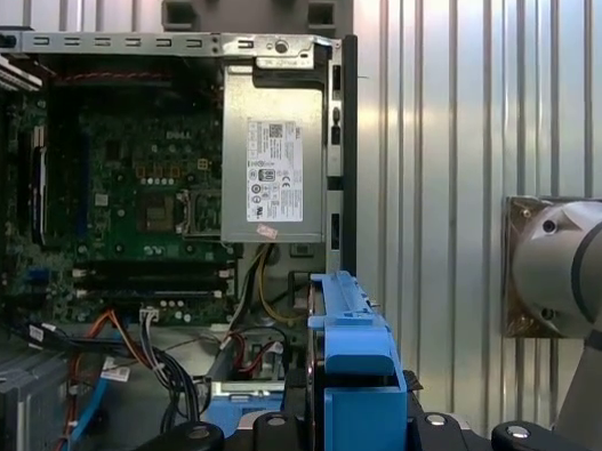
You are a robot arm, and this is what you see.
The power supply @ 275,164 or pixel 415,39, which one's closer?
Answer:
The power supply @ 275,164
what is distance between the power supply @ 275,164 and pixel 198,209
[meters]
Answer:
0.169 meters
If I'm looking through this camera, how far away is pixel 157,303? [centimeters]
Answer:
48.0 centimeters
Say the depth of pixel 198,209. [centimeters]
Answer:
48.7 centimeters
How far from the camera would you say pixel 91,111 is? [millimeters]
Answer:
488 millimeters
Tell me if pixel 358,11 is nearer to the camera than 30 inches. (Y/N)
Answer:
Y
